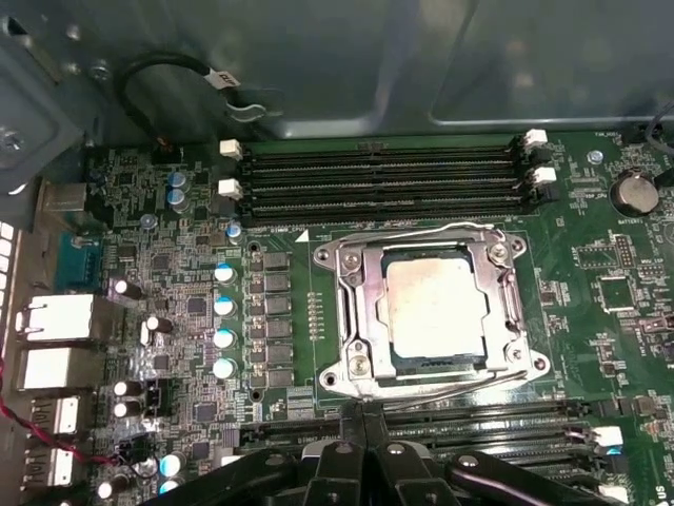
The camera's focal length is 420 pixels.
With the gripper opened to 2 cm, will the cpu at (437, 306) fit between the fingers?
nope
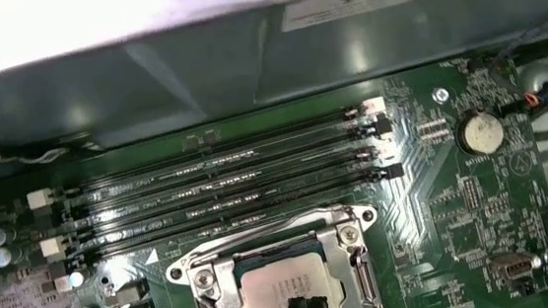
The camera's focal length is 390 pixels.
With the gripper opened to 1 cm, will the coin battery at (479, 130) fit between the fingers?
nope
